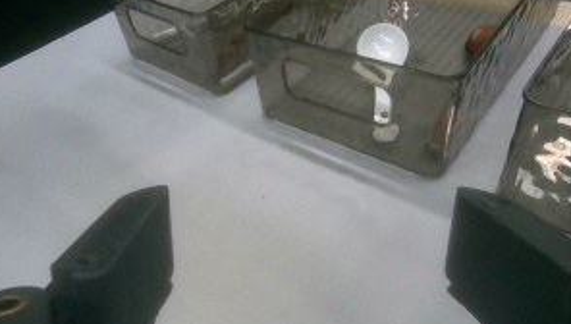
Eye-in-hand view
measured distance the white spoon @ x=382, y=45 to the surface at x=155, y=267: 12.9 in.
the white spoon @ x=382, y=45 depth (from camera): 14.3 in.
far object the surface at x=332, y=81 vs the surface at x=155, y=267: The surface at x=332, y=81.
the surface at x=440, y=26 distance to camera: 16.3 in.
